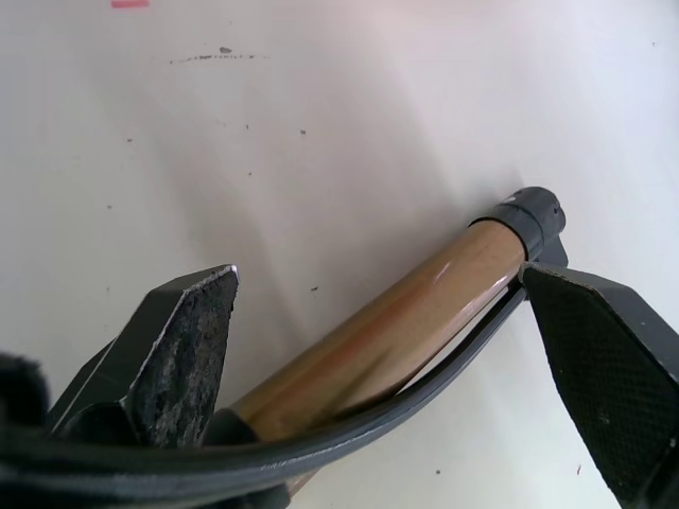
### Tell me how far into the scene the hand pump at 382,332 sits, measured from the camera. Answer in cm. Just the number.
12.9

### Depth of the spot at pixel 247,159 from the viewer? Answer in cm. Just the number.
15.1

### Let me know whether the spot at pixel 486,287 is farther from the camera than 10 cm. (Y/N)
Y

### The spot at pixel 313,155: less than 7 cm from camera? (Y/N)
N

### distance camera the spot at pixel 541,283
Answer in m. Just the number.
0.092

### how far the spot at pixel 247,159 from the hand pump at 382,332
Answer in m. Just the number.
0.079

